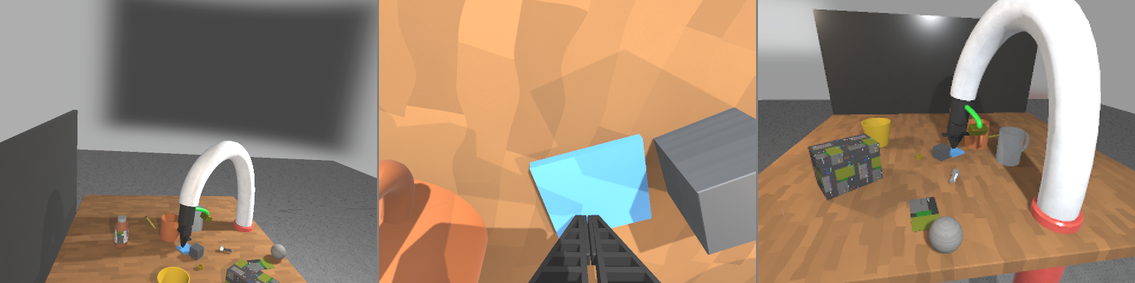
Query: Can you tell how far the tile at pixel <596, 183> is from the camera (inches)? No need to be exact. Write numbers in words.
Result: five inches
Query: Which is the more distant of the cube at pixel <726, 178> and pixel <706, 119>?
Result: pixel <706, 119>
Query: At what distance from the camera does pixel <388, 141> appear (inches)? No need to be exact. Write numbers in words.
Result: four inches
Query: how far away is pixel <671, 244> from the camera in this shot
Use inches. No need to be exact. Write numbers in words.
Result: six inches
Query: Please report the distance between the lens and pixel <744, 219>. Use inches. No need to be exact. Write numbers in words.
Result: three inches
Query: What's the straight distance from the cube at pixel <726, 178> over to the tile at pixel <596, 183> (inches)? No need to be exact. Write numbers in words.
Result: two inches
